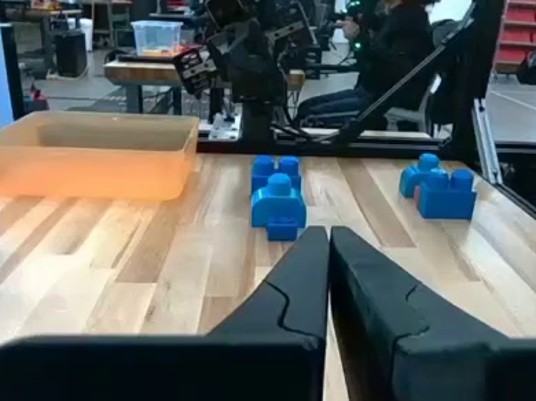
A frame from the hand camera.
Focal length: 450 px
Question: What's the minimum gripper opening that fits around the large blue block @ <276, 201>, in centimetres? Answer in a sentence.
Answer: A gripper closing on the large blue block @ <276, 201> needs an opening of about 5.9 centimetres.

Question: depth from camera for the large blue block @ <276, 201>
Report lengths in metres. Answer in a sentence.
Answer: The z-distance from the camera to the large blue block @ <276, 201> is 0.497 metres.

